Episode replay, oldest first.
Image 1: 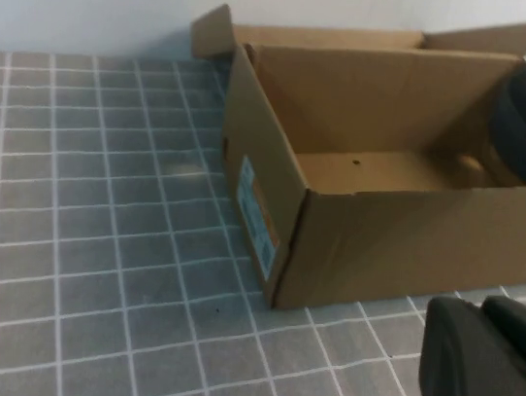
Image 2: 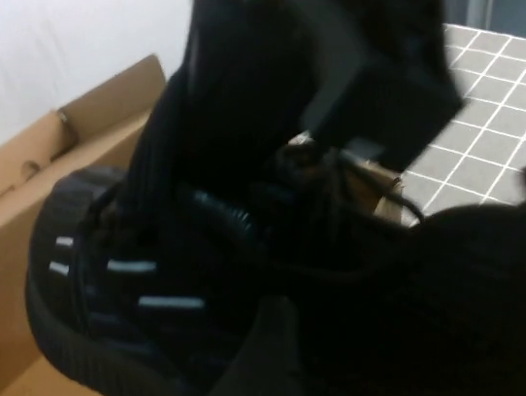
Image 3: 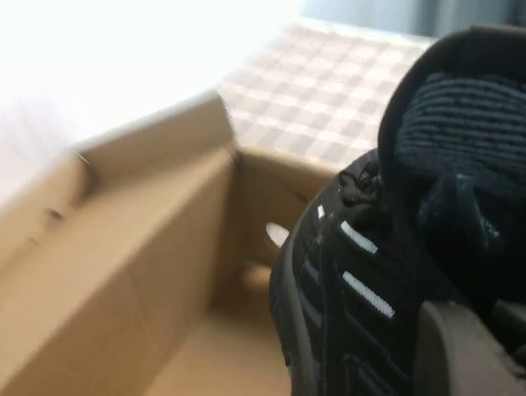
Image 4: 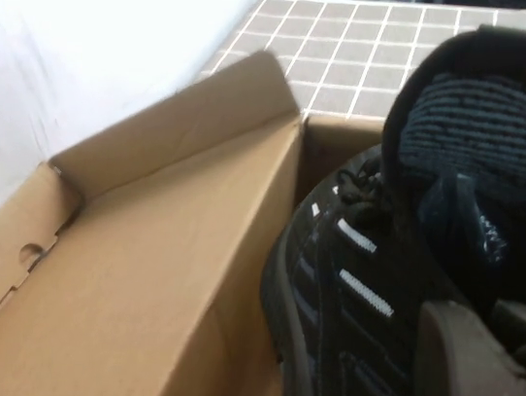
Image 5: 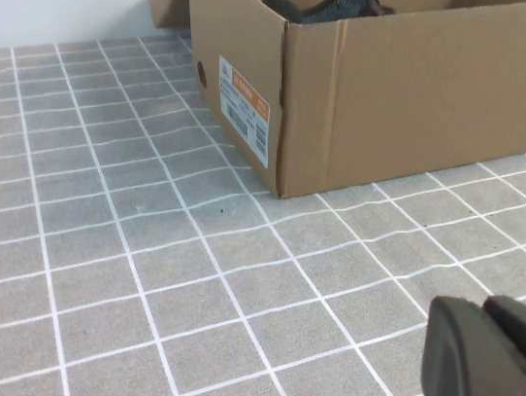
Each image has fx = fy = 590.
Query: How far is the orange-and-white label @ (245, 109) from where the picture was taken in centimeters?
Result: 44.1
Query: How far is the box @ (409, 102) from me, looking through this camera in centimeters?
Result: 41.1
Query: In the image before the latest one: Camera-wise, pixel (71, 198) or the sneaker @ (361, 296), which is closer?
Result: sneaker @ (361, 296)
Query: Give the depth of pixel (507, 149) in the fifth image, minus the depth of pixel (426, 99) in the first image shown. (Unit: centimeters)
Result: -15.7
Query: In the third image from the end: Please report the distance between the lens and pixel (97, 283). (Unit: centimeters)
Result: 34.9
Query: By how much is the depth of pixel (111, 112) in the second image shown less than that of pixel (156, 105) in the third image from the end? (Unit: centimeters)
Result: 9.5
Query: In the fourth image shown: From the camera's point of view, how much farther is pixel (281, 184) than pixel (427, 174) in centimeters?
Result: 15.9
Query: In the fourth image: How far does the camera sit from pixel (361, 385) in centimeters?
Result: 13.7
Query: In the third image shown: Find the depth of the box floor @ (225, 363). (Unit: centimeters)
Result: 44.7
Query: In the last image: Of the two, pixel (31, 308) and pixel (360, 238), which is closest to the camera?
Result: pixel (31, 308)
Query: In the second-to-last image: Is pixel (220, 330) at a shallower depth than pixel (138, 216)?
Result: Yes
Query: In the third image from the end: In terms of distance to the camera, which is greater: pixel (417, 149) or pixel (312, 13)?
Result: pixel (312, 13)
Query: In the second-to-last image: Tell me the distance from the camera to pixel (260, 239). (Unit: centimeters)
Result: 28.1
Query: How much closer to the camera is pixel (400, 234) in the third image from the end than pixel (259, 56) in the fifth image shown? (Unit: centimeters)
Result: 25.7
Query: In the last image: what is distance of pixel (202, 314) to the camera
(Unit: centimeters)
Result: 32.3
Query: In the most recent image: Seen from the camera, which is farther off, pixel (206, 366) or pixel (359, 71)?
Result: pixel (359, 71)
